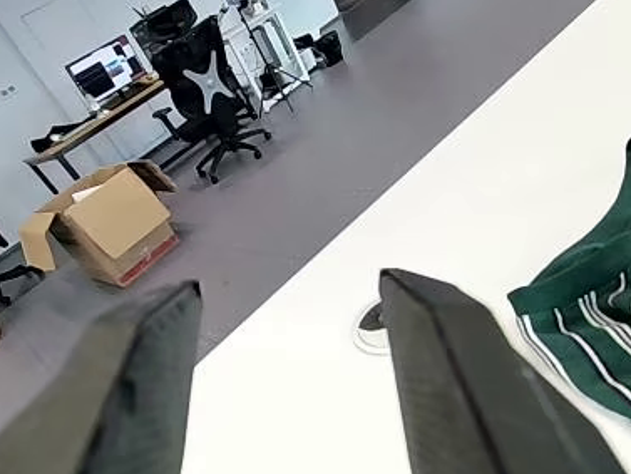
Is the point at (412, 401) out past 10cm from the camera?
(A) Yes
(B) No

B

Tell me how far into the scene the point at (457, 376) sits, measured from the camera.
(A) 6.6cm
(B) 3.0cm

A

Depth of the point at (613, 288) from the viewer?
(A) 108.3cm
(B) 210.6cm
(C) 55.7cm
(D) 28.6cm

D

